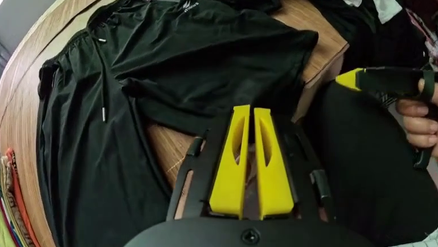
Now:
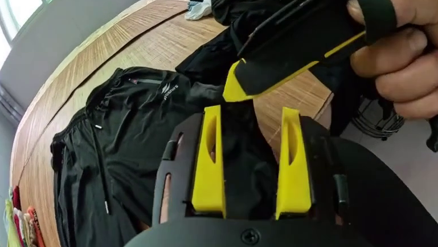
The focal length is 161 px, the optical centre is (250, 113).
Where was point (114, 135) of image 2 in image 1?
[122, 46]
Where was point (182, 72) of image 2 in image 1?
out of view
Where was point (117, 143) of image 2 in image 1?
[125, 51]
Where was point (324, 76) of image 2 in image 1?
[342, 30]
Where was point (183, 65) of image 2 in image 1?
out of view
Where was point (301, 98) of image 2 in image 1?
[323, 40]
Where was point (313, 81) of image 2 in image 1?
[333, 31]
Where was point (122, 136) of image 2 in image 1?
[133, 47]
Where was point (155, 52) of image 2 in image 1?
out of view
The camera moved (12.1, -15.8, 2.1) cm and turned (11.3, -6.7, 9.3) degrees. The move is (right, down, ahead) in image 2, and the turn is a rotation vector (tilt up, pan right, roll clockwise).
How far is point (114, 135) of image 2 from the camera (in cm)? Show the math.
In image 1: (122, 46)
Lens distortion: too large to triangulate
Depth by eye ≈ 50.9 cm
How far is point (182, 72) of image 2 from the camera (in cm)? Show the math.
In image 1: out of view, so can't triangulate
Depth by eye ≈ 59.8 cm
